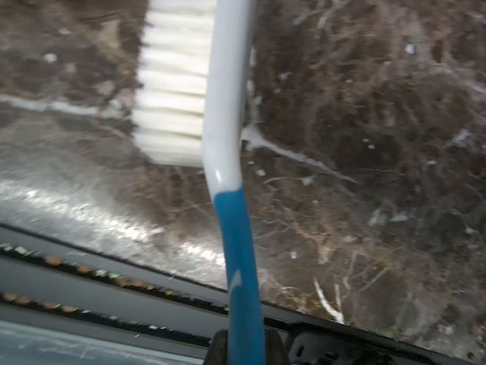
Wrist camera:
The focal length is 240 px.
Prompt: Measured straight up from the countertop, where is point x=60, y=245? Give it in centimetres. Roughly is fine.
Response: 0 centimeters

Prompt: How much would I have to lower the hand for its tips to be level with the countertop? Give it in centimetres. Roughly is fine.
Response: 10 centimeters

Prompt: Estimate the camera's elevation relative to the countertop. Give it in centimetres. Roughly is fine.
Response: 18 centimeters

